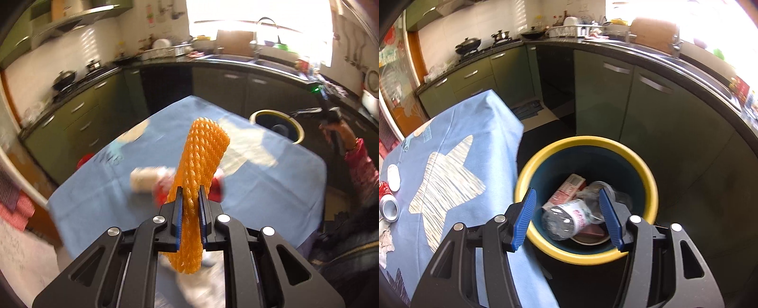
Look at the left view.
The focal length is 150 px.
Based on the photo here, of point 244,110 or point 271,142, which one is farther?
point 244,110

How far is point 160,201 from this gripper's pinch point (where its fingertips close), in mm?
102

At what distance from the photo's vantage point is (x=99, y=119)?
1295 mm

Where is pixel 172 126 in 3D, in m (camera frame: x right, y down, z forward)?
(-0.048, -0.094, 0.448)

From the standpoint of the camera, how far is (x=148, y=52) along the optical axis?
1231mm

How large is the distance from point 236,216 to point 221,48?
1399 millimetres

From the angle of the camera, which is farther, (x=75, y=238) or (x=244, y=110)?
(x=244, y=110)

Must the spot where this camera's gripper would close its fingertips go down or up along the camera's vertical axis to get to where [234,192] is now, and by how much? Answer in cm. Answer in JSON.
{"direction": "down", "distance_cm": 3.8}

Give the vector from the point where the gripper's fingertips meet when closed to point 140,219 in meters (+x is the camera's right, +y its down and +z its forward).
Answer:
(-0.092, 0.087, 0.126)

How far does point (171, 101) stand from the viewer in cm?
126.2

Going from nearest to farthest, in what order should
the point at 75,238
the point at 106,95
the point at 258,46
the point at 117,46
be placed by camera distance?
1. the point at 75,238
2. the point at 258,46
3. the point at 106,95
4. the point at 117,46

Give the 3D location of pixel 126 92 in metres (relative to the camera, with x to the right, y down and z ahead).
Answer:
(-0.701, -0.725, 1.447)

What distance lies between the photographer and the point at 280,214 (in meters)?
0.23

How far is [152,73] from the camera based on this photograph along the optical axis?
1128 millimetres

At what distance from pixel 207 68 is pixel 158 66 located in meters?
0.46

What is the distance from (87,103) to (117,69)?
0.48 metres

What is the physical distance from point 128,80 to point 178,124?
1309 mm

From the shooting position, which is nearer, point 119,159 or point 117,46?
point 119,159

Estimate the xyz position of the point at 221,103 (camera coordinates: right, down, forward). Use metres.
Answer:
(0.243, -0.385, 1.000)

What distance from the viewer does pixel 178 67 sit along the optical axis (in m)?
0.96

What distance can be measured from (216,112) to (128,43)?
190.0 cm

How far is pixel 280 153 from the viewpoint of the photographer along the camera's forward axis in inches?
13.17

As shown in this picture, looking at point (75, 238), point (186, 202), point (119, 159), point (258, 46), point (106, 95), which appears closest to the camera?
point (186, 202)

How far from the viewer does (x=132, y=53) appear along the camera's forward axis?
4.439 ft

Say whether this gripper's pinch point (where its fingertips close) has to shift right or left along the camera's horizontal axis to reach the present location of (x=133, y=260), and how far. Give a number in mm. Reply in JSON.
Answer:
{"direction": "left", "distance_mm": 21}

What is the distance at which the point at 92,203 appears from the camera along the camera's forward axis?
0.913 feet

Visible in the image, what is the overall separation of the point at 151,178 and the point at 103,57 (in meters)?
2.04
